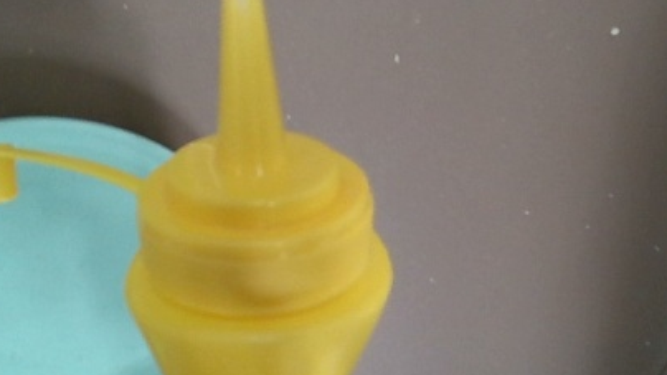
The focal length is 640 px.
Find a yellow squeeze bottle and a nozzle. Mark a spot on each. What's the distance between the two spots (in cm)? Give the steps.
Yellow squeeze bottle: at (260, 281), depth: about 11.7 cm
Nozzle: at (238, 149), depth: about 11.4 cm
Difference across the image: about 2.4 cm
Depth difference = 11.7 - 11.4 = 0.3 cm
Total distance = sqrt(difference across the image^2 + depth difference^2) = sqrt(2.4^2 + 0.3^2) = 2.4 cm
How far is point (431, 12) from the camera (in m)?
0.316
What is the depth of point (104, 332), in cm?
35.6
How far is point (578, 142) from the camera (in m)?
0.382
